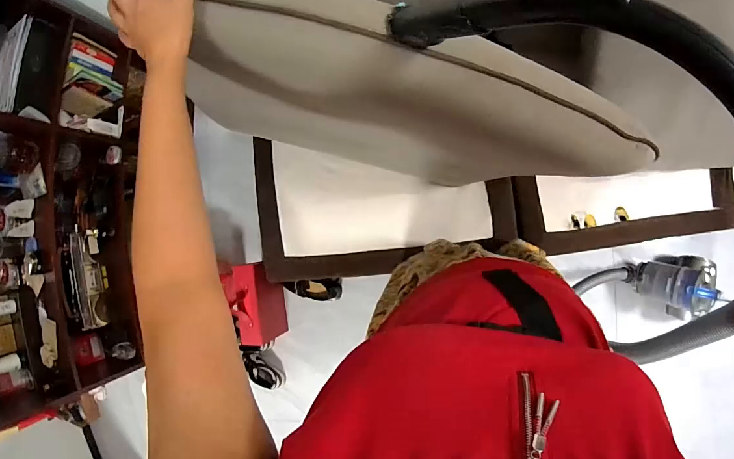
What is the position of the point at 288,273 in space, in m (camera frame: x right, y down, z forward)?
(-0.266, 0.144, 1.318)

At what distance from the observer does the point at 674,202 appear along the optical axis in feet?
3.267

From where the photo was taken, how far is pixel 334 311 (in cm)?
148.5

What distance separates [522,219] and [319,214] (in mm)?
613

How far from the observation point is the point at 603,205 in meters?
1.071

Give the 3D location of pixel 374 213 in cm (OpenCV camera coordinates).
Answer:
(2.1, -4.8, 118.1)

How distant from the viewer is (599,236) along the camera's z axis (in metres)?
1.092

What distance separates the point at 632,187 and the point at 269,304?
4.256ft

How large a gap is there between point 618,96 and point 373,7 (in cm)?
54.1

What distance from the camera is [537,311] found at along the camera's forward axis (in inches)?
13.66

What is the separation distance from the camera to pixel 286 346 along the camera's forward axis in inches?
60.71

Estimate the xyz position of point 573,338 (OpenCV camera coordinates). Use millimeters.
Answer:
(183, 99, 315)

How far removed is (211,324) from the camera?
30.5 centimetres

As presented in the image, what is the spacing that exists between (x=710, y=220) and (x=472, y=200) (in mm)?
835

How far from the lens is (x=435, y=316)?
37.6 cm

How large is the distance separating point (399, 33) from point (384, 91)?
103mm

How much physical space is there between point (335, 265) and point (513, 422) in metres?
1.058

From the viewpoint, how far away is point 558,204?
1.122 m
